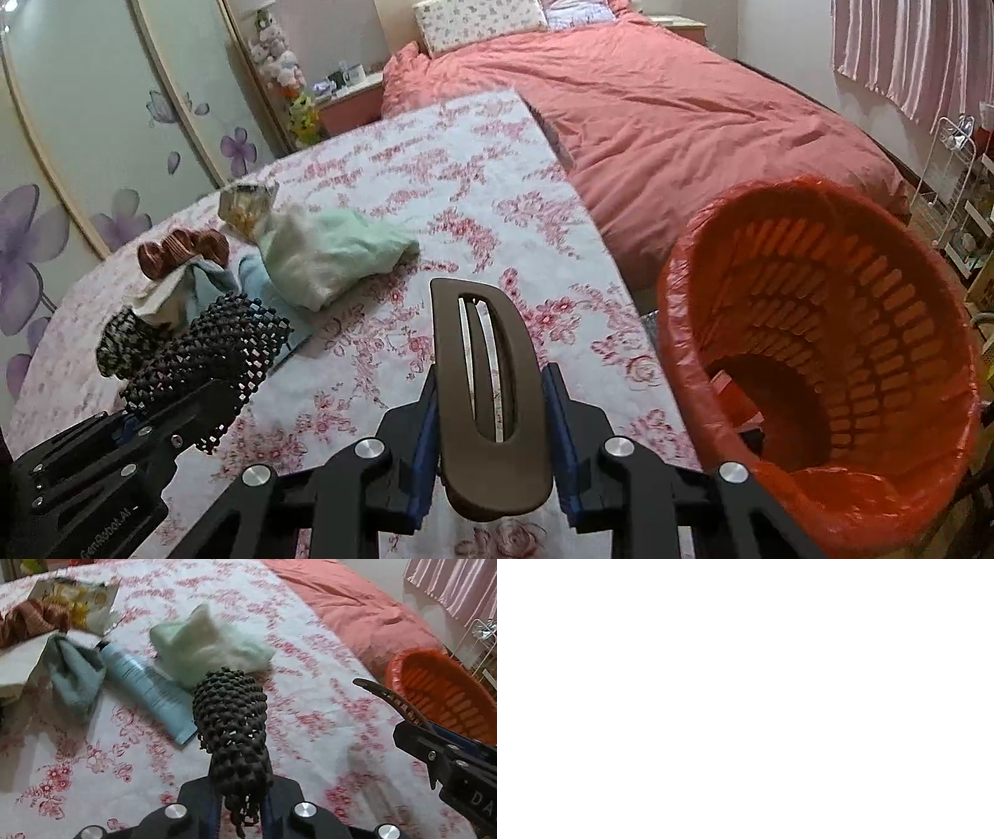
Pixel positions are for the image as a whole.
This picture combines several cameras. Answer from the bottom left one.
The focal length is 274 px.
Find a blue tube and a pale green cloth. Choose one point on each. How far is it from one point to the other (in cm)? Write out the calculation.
Blue tube: at (149, 688), depth ≈ 19.4 cm
Pale green cloth: at (207, 643), depth ≈ 19.7 cm
Offset in the image plane ≈ 5.4 cm
Depth offset = 19.7 - 19.4 = 0.3 cm
Total distance = sqrt(offset in the image plane^2 + depth offset^2) = sqrt(5.4^2 + 0.3^2) = 5.4 cm
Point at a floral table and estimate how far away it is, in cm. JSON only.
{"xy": [19, 803], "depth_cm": 12.3}
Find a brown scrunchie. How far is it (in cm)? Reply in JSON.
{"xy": [16, 621], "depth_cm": 15.2}
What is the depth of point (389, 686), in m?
0.303
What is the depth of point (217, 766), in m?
0.091
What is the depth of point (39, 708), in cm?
17.6
